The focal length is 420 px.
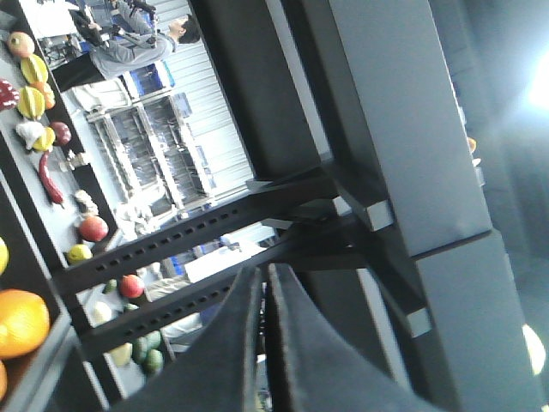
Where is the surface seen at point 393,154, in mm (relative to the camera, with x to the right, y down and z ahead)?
(143, -37, 472)

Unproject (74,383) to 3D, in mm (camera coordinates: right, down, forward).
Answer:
(-336, 344, 757)

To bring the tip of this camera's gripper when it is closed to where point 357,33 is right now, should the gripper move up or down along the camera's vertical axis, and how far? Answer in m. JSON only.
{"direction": "up", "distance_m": 0.194}

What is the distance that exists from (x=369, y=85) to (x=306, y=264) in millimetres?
425

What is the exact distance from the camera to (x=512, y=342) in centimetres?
50.5

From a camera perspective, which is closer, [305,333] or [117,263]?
[305,333]

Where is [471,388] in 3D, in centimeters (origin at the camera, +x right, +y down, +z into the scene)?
(24.7, 23.9, 51.1)

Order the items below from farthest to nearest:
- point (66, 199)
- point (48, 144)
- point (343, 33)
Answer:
1. point (66, 199)
2. point (48, 144)
3. point (343, 33)

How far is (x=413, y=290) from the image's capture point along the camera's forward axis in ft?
1.737

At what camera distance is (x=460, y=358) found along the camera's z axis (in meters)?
0.504

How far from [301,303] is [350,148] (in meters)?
0.479

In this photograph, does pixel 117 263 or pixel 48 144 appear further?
pixel 48 144

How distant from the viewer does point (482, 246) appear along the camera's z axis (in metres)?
0.484

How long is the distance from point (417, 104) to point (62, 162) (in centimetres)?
123.3

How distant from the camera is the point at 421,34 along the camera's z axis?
1.488ft

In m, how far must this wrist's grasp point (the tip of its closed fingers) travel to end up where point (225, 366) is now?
0.051

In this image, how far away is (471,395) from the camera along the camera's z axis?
0.513 meters

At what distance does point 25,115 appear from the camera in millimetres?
1179

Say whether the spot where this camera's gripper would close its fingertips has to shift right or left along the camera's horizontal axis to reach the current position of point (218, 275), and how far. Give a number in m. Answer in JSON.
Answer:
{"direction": "left", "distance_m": 0.092}

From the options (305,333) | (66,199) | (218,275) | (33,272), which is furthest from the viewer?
(66,199)

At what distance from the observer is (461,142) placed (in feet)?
1.552

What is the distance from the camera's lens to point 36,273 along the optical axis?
73.2cm

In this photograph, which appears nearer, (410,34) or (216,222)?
(410,34)

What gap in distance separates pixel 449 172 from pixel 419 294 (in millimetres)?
152

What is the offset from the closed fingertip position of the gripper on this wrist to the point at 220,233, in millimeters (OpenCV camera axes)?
(-85, 58, 700)

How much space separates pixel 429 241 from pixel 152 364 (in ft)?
3.940

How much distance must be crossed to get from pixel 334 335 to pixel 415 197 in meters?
0.428
